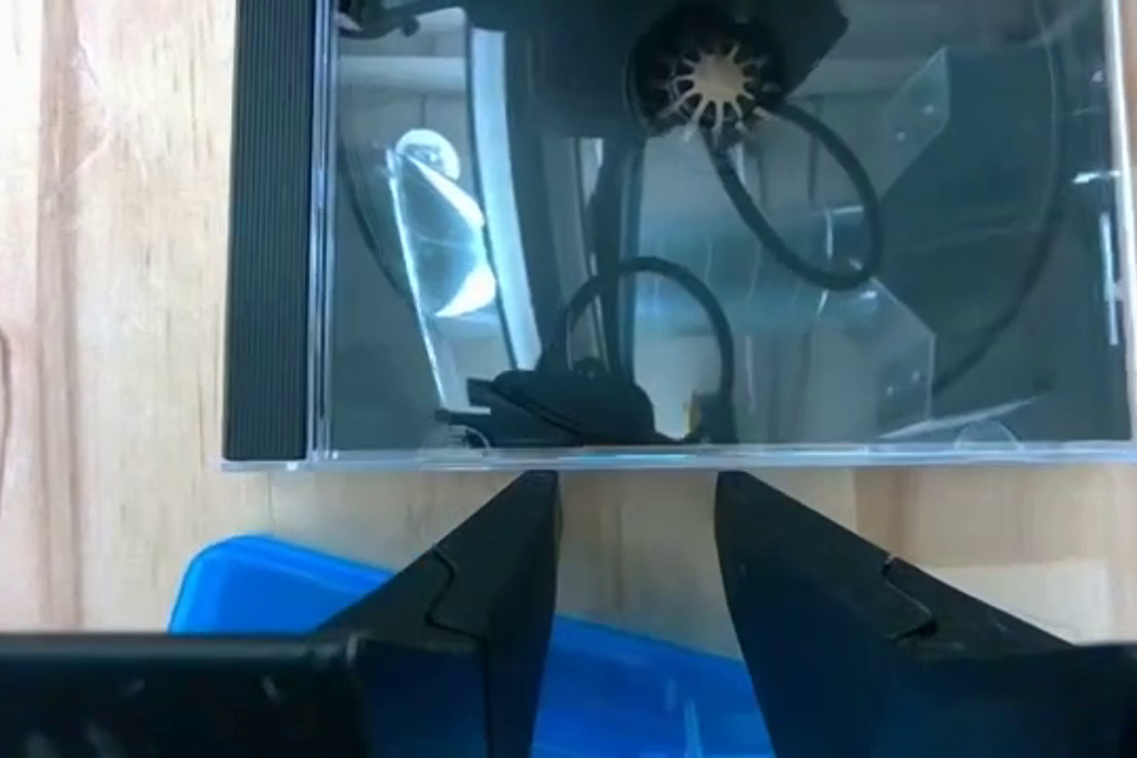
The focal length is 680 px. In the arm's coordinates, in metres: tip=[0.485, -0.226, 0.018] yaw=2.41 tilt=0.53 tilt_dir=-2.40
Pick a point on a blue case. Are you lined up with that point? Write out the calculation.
Blue case: pixel (647, 697)
Spot straight below the gripper: (651, 505)
Gap right in the image ≈ 0.000 m
Gap up in the image ≈ -0.030 m
Image right, in the arm's axes = (cos(yaw), sin(yaw)) = (cos(2.41), sin(2.41)) = (-0.744, 0.668)
Image up, in the arm's axes = (-sin(yaw), cos(yaw)) = (-0.668, -0.744)
Move = gap right * image right + gap up * image up = 0.000 * (-0.744, 0.668) + (-0.030) * (-0.668, -0.744) = (0.020, 0.022) m
Goal = tip + move = (0.485, -0.226) + (0.020, 0.022) = (0.505, -0.204) m
Distance to move = sqrt(0.020^2 + 0.022^2) = 0.030 m
Lined up (within 0.02 m)? 0.030 >= 0.02, so no
